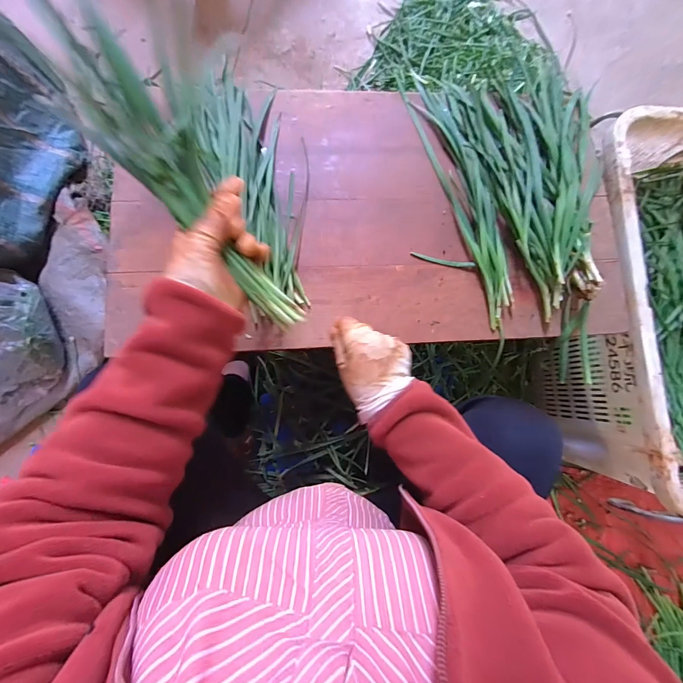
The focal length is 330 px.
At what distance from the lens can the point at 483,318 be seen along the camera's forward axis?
485 millimetres

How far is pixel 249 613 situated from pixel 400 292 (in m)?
0.396

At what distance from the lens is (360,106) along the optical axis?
21.26 inches

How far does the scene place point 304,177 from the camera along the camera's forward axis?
500mm

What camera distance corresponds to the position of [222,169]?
0.469 m

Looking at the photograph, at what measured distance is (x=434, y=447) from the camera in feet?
1.015

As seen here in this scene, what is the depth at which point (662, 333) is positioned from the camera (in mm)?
639

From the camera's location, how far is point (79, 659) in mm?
156

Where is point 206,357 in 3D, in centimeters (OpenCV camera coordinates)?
(-11.6, 1.4, 28.0)

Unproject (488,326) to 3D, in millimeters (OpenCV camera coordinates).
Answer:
(217, -22, 483)

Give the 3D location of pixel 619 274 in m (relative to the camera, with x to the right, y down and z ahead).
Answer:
(0.439, -0.106, 0.515)

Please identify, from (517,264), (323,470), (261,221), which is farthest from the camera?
(323,470)

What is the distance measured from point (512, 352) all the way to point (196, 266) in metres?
0.750

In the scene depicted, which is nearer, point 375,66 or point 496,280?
point 496,280

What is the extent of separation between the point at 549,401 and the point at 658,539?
0.420 m

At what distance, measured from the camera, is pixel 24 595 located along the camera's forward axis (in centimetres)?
17.5

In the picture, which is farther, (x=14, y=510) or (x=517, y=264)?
(x=517, y=264)

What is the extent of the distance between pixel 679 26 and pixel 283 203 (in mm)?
1423

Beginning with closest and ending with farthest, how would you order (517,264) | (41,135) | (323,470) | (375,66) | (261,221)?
1. (261,221)
2. (517,264)
3. (323,470)
4. (41,135)
5. (375,66)

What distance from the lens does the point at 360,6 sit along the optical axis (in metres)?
0.966

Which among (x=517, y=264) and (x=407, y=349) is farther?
(x=517, y=264)

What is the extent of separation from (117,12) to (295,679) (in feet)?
5.417

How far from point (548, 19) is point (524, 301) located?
3.417 ft
